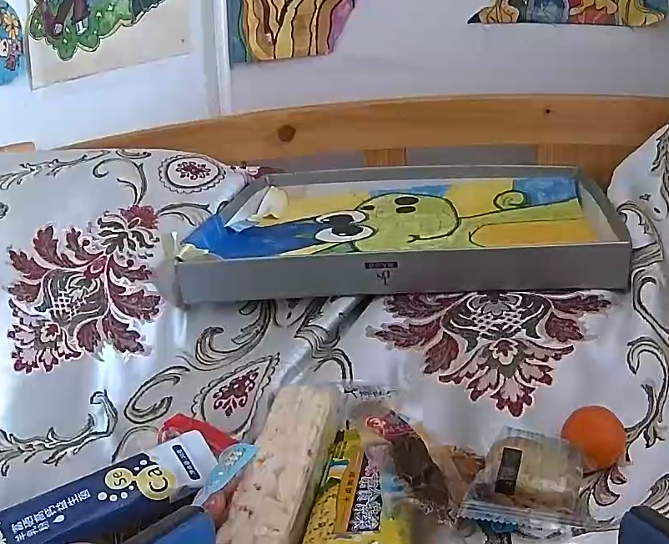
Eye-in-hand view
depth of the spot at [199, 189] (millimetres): 612
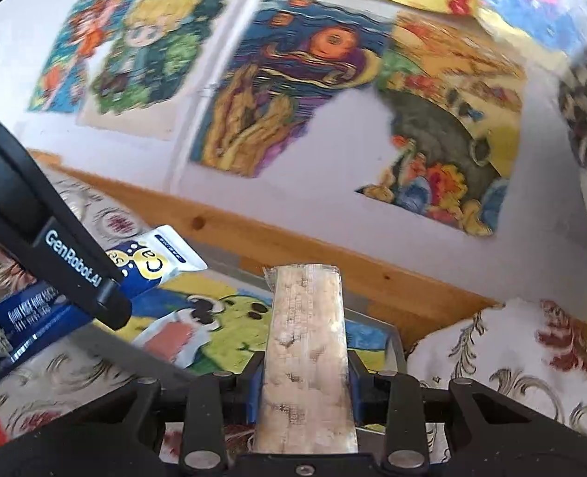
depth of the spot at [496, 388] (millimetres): 271
